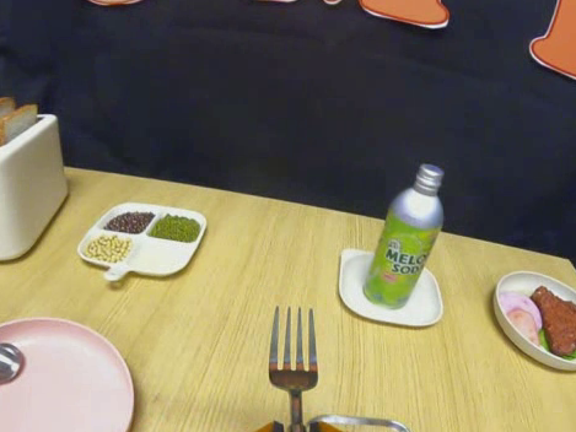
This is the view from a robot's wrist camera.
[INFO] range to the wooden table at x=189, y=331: 16 inches
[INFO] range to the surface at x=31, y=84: 32 inches
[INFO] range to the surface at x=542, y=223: 29 inches
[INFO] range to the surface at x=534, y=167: 27 inches
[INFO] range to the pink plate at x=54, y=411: 11 inches
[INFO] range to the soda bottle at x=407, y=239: 16 inches
